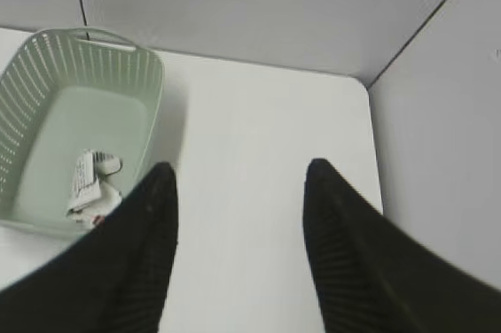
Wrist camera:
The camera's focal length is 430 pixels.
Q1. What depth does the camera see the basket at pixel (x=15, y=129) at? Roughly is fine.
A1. 45 cm

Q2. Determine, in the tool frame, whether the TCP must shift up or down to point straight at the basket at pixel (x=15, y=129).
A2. Down

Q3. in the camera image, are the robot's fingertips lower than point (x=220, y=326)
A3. No

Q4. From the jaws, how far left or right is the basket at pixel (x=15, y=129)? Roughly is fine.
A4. Left 23 cm

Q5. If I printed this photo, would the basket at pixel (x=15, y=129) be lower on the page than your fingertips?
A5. No

